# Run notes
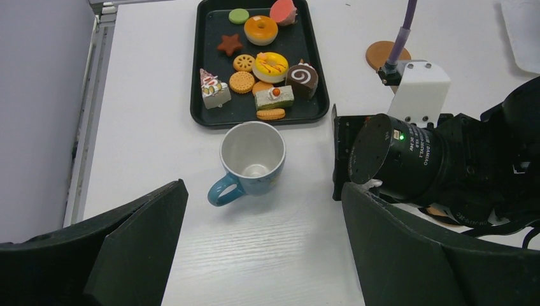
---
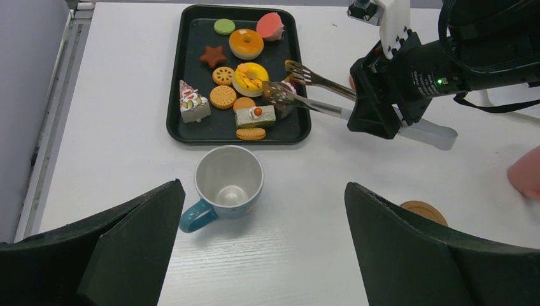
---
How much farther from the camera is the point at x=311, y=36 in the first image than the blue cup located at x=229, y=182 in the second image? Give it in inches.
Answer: 6.2
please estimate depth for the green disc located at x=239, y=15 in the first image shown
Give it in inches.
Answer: 23.4
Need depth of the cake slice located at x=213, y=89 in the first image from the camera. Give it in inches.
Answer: 18.2
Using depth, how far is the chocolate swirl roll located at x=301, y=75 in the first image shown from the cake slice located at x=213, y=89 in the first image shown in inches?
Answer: 6.1
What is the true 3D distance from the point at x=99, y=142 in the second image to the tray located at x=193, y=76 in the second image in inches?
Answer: 7.8
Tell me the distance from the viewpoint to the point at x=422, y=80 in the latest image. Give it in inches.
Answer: 11.0
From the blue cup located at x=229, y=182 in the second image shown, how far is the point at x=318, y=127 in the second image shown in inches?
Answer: 7.7
